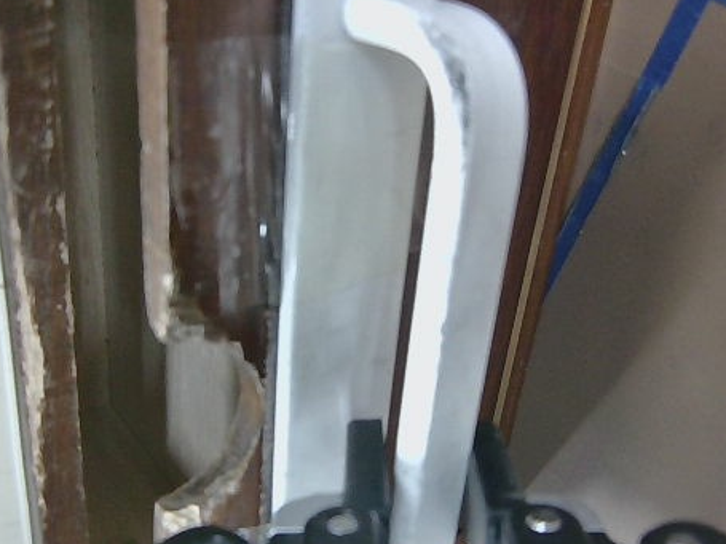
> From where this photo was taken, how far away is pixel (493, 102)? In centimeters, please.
10.5 cm
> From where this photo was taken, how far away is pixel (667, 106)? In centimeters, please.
25.4 cm
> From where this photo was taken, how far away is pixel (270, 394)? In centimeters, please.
14.2 cm
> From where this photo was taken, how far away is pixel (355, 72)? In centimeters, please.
12.2 cm
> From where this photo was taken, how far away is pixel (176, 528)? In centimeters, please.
15.0 cm
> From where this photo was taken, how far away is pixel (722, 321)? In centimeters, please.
25.5 cm
